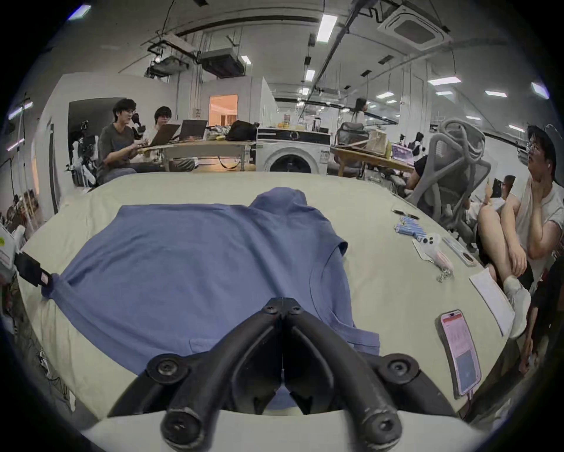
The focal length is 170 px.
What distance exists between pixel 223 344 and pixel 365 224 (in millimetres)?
462

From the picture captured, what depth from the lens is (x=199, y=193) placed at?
56.6 centimetres

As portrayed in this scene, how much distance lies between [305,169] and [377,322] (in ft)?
4.234

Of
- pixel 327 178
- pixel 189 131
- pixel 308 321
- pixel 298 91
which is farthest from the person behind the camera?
pixel 298 91

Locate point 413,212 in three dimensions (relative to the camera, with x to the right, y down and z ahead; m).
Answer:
(0.576, -0.061, 0.583)

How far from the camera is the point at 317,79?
17.497 feet

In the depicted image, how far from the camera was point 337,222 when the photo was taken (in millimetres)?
439

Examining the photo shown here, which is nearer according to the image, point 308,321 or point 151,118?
point 308,321

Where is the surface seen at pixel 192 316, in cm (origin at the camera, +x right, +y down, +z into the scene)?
(-11.7, 11.7, 17.7)

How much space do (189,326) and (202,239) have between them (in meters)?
0.186

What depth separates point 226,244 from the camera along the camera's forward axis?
313 millimetres

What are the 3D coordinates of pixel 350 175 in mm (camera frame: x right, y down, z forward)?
(899, -656, 1999)

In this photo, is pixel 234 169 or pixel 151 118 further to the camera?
pixel 151 118

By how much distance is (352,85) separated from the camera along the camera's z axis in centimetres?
567.5

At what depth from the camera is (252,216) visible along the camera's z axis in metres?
0.394

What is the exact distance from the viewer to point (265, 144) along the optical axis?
1190mm

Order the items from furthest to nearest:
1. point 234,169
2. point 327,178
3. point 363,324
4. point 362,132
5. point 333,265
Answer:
point 362,132
point 234,169
point 327,178
point 333,265
point 363,324

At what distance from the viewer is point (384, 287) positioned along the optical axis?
0.797 ft

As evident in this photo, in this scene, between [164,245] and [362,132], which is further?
[362,132]

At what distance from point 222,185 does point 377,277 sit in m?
0.644

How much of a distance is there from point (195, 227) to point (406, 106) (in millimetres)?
7220

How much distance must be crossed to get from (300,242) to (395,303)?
0.692 ft

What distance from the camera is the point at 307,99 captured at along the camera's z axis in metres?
6.323
